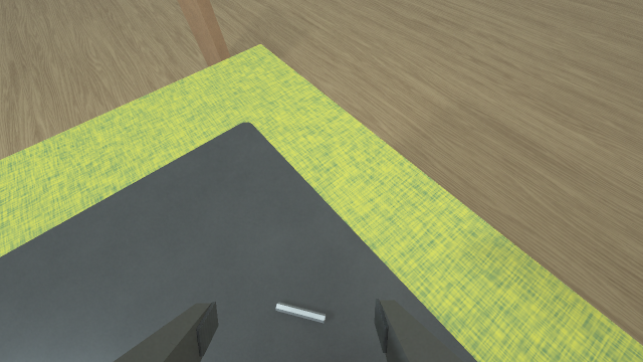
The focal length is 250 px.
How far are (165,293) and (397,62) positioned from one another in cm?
162.7

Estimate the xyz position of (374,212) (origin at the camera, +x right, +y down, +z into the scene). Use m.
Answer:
(0.056, 0.034, 0.266)

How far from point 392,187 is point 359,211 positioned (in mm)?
49

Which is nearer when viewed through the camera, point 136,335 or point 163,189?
point 136,335

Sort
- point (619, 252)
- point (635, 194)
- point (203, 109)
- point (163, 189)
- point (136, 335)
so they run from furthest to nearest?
point (635, 194), point (619, 252), point (203, 109), point (163, 189), point (136, 335)

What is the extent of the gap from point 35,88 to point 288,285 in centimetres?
228.0

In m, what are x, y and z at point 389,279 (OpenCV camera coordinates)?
(0.062, 0.090, 0.230)

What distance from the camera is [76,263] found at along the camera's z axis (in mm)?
252

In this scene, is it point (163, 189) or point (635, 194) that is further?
point (635, 194)

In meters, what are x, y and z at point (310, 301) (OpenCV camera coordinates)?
(-0.009, 0.107, 0.223)

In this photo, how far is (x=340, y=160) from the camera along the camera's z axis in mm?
305

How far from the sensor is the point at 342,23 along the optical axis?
1784 millimetres

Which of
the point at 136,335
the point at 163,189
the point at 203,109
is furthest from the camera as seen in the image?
the point at 203,109

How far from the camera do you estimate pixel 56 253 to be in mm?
259

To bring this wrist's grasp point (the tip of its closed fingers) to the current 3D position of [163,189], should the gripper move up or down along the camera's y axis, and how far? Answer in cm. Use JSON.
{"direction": "up", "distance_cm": 4.8}

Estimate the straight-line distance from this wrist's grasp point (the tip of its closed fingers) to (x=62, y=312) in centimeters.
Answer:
26.1

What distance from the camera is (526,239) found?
905 mm

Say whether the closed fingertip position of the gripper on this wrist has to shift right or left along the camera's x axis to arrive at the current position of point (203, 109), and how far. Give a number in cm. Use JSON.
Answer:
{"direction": "left", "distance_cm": 16.3}

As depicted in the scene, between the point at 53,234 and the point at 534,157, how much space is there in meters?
1.482

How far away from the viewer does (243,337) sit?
0.211 m

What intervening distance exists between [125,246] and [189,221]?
0.066 meters

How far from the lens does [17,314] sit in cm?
23.0

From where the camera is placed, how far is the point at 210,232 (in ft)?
0.863

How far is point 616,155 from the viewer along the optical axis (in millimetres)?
1078

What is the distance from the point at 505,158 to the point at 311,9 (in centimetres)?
171.1

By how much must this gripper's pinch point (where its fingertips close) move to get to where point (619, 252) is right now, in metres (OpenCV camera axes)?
(1.041, 0.190, 0.754)

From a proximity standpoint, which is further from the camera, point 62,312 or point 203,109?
point 203,109
